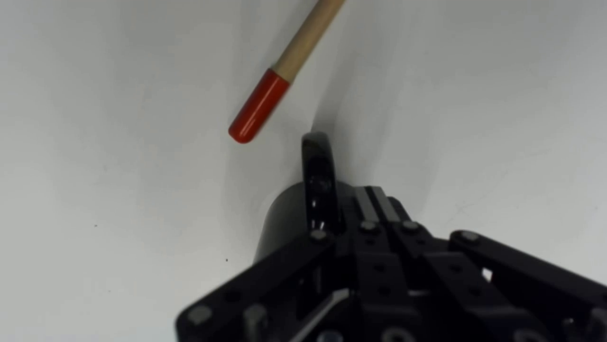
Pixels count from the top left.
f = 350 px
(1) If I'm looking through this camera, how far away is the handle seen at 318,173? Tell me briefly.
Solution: The camera sees the handle seen at 318,173 at a depth of 0.164 m.
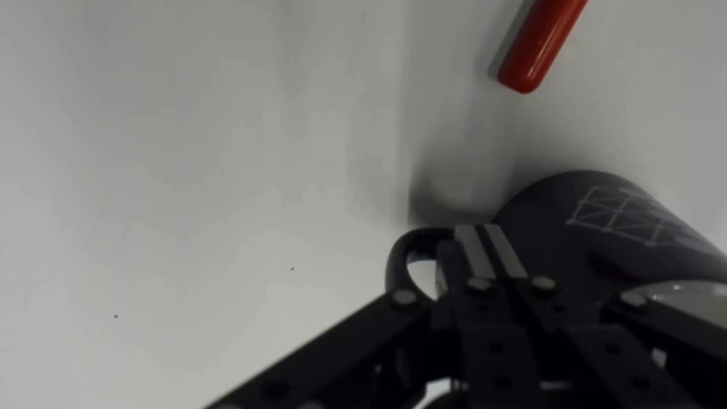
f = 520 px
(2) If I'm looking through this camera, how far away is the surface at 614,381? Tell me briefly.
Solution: The camera sees the surface at 614,381 at a depth of 0.089 m.
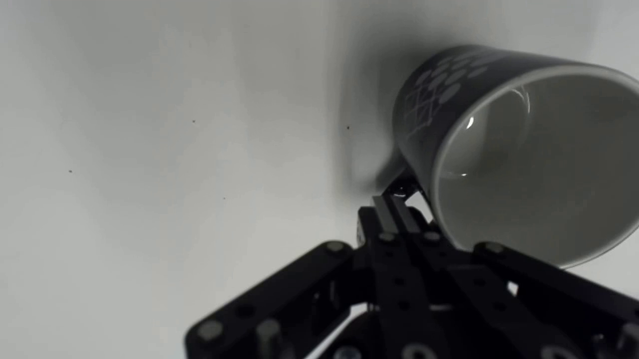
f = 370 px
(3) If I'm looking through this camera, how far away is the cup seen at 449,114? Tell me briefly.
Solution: The camera sees the cup seen at 449,114 at a depth of 0.153 m.
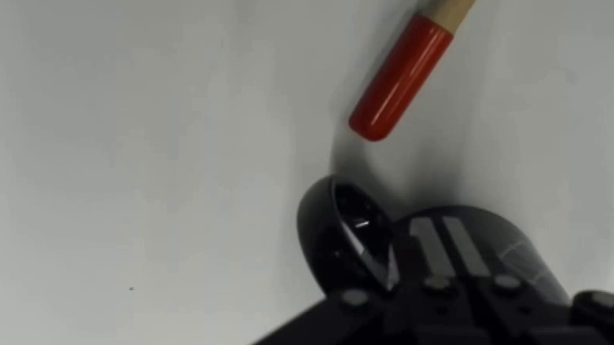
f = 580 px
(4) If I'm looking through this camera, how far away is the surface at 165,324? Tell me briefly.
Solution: The camera sees the surface at 165,324 at a depth of 0.268 m.
